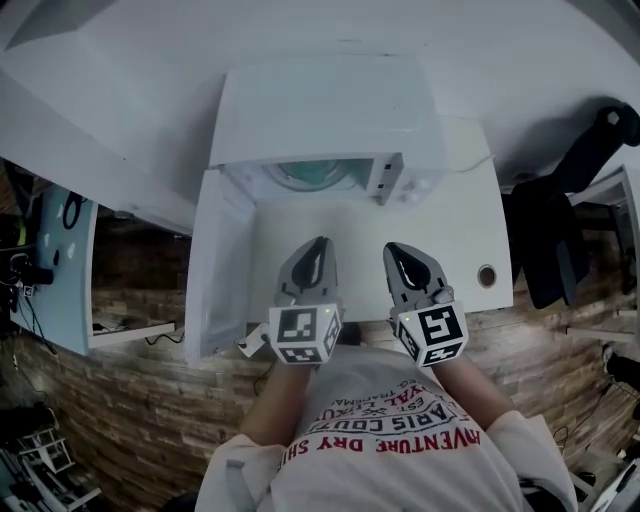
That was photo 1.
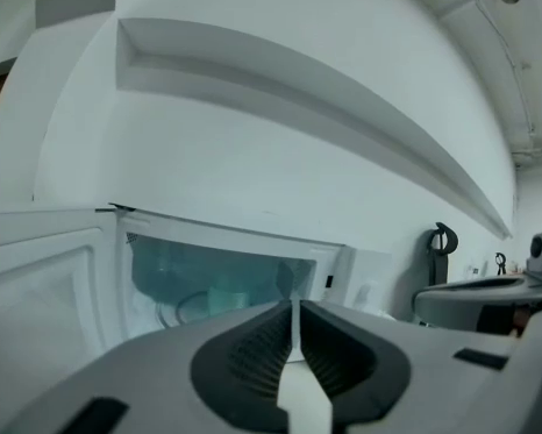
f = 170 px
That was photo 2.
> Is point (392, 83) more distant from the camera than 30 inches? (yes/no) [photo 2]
no
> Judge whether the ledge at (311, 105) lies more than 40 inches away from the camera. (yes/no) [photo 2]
no
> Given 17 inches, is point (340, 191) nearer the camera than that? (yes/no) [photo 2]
no
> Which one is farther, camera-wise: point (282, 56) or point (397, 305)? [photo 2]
point (397, 305)
